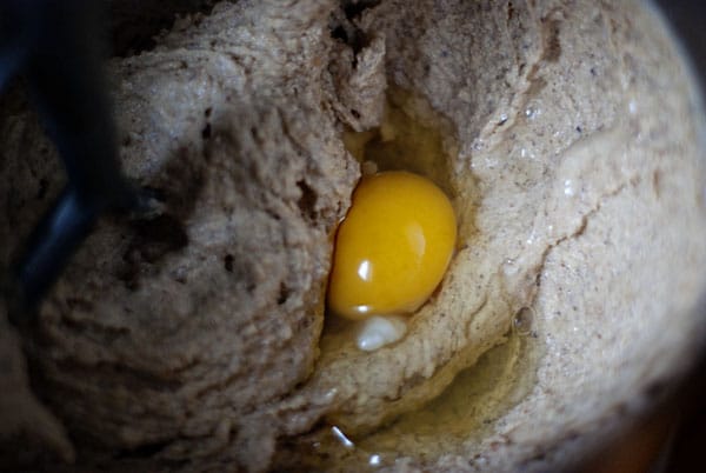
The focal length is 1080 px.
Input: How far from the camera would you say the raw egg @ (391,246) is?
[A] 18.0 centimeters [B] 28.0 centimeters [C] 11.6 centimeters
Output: [B]
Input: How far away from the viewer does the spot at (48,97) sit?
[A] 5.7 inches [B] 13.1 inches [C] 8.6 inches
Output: [C]
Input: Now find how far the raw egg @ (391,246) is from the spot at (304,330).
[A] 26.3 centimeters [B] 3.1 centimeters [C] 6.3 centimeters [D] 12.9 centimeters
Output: [B]
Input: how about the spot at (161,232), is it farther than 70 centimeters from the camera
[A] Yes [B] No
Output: [B]
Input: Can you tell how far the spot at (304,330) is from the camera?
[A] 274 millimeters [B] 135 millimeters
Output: [A]
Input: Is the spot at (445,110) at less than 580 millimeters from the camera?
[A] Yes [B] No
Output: [A]
